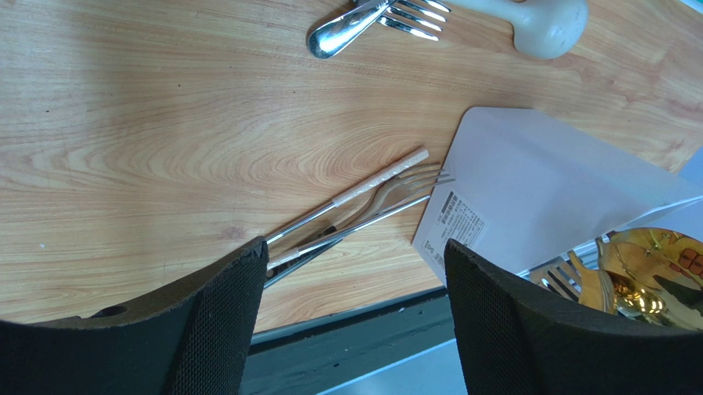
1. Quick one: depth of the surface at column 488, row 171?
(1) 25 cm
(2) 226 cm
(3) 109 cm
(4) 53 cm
(1)
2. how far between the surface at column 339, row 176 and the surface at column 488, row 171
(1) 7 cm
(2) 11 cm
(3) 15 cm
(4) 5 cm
(2)
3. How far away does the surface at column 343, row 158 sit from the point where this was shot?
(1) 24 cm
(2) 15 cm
(1)
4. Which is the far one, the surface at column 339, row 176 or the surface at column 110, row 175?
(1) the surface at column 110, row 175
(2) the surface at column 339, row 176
(2)
